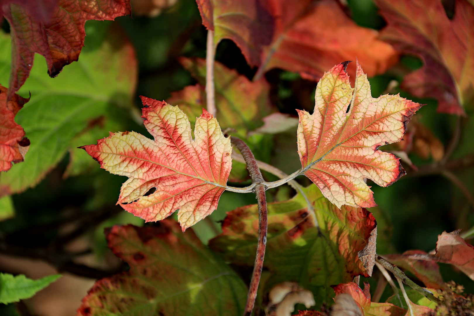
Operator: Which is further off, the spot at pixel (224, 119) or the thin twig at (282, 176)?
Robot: the spot at pixel (224, 119)
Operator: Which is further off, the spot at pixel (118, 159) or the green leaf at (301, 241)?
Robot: the green leaf at (301, 241)
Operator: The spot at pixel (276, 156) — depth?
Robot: 254 mm
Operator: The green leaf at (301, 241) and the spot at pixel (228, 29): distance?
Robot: 119 mm
